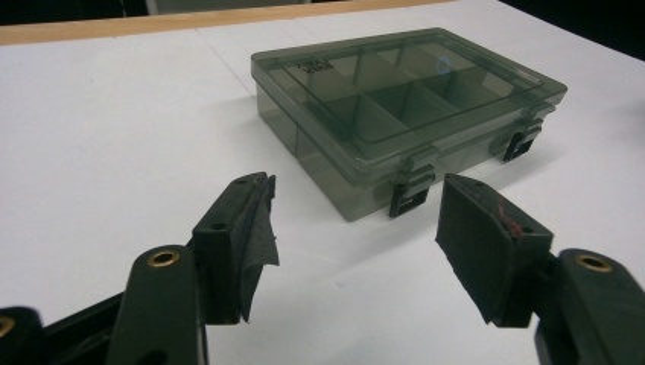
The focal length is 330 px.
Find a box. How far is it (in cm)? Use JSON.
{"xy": [403, 99], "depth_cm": 24.8}
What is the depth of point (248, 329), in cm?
14.5
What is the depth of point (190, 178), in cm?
20.5
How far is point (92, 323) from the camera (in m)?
0.061
